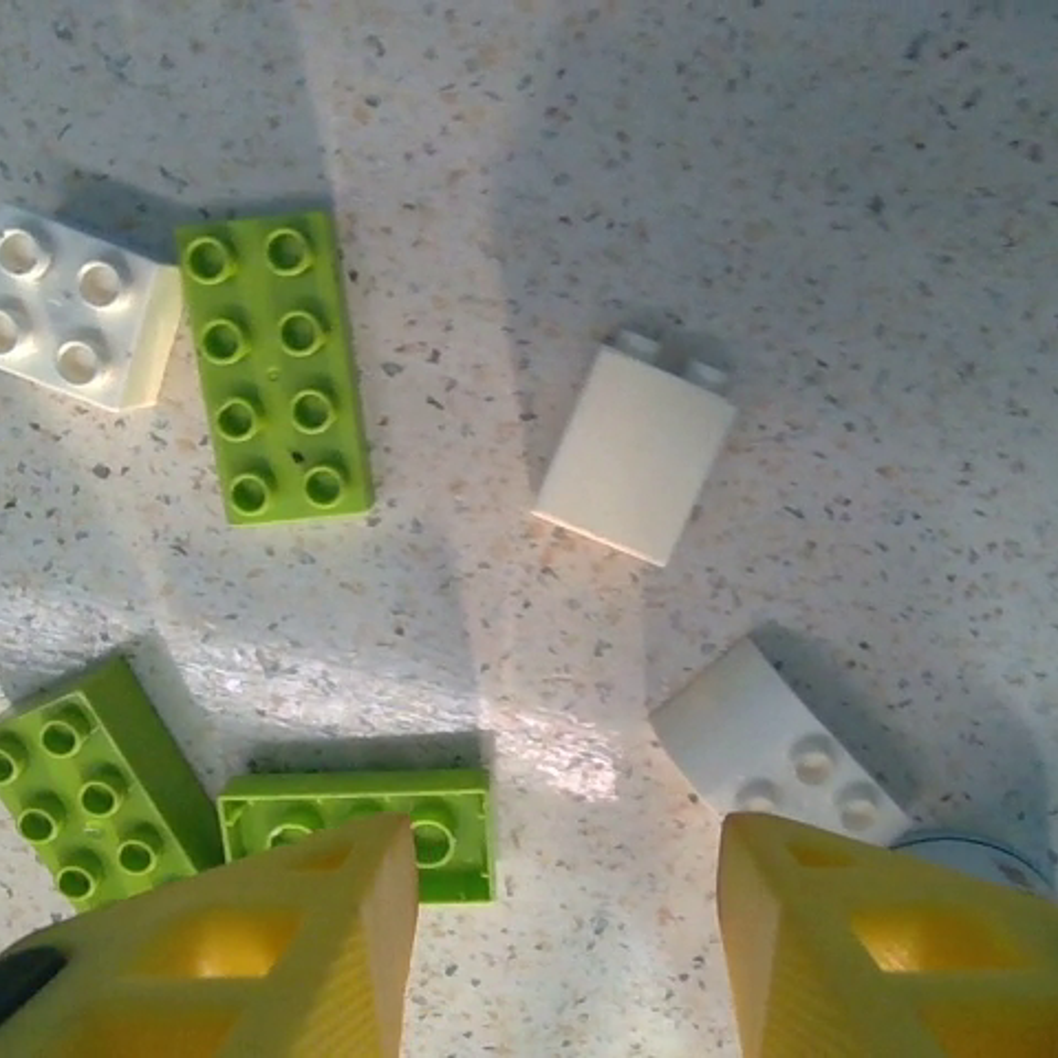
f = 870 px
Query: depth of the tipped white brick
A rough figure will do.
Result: The tipped white brick sits about 7 inches away.
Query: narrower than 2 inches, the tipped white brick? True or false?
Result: true
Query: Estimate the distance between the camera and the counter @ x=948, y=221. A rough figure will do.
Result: Looks like 7 inches.
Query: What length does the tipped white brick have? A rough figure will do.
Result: About 2 inches.
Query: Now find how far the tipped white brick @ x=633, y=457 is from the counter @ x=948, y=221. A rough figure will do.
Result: ~3 inches
